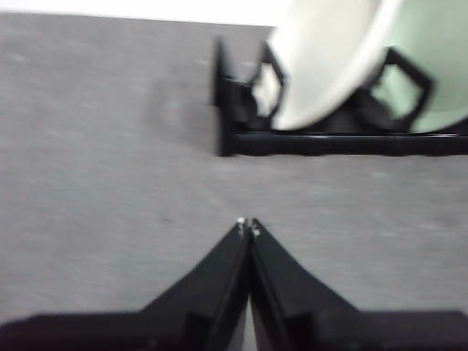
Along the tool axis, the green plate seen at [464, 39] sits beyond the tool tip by 317 mm.
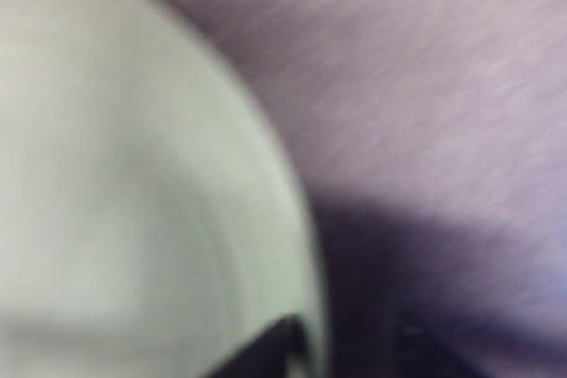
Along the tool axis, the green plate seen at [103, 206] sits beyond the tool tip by 25 mm.
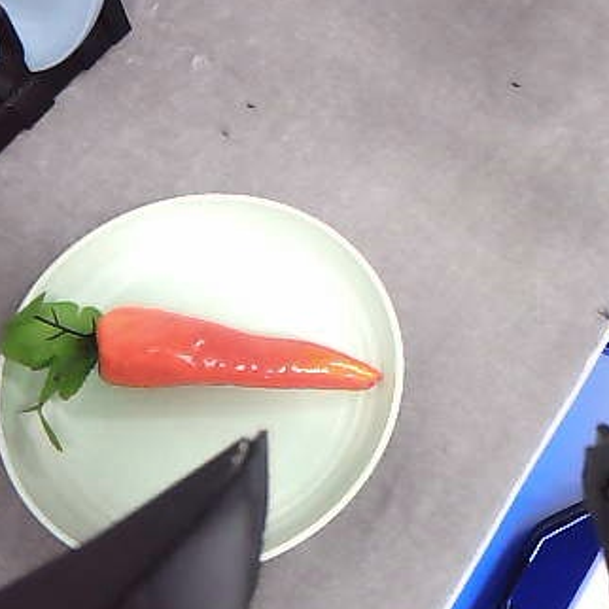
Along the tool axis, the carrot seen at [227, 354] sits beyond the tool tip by 271 mm.
